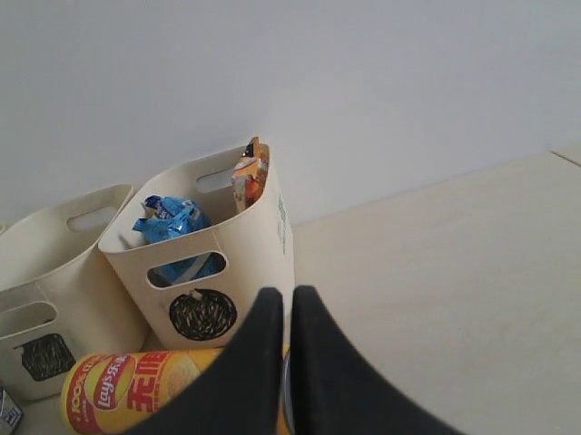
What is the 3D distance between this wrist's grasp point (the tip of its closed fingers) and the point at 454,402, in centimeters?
27.7

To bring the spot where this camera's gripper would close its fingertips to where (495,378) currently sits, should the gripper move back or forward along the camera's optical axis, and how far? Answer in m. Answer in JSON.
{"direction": "forward", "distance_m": 0.224}

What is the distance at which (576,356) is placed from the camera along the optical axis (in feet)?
1.113

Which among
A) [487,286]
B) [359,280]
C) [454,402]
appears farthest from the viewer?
[359,280]

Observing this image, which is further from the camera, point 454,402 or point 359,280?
point 359,280

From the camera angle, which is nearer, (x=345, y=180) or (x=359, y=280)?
(x=359, y=280)

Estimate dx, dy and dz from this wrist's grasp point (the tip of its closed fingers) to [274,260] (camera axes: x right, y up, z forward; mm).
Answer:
(-14, -32, 339)

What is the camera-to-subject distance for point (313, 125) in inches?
24.22

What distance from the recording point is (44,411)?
18.49 inches

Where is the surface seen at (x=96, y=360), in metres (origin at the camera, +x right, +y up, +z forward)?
(-0.173, -0.145, 0.406)

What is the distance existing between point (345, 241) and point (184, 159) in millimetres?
252

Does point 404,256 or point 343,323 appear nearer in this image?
point 343,323

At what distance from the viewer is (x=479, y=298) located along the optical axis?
424 mm

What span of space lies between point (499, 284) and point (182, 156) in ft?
1.403

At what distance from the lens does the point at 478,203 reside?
0.576 meters

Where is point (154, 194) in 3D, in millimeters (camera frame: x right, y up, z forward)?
(-180, 6, 602)

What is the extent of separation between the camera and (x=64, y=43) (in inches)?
22.10

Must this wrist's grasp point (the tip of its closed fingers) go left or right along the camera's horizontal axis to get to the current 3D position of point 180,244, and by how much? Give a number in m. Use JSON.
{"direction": "left", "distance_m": 0.098}

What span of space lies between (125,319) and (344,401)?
47.1cm

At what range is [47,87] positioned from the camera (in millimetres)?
585

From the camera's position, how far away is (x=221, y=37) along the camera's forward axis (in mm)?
563

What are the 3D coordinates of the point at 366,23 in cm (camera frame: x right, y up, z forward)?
(9.7, 22.0, 56.1)

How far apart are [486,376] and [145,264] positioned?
30.4 cm

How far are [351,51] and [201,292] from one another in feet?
1.161

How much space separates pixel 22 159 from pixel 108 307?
293 millimetres

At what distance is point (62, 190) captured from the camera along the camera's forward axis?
648 mm

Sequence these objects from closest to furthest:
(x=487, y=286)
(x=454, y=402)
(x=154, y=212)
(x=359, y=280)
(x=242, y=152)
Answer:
(x=454, y=402), (x=487, y=286), (x=359, y=280), (x=154, y=212), (x=242, y=152)
